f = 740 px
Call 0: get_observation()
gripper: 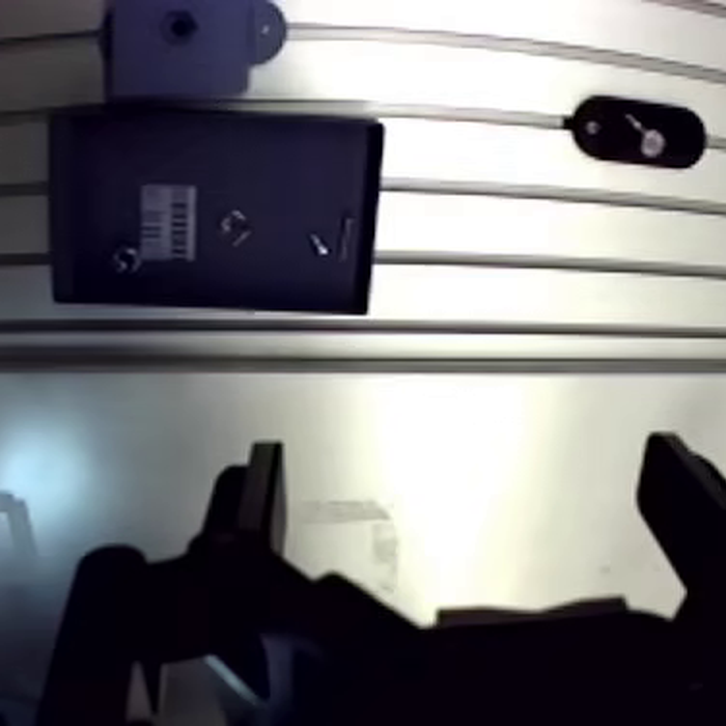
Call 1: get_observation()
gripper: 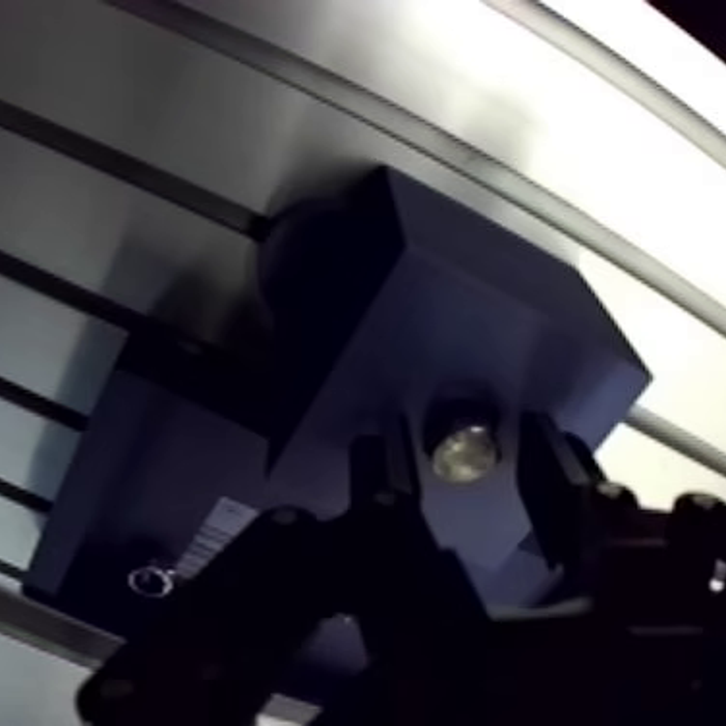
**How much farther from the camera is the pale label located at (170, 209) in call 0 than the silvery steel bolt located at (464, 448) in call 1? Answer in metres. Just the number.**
0.29

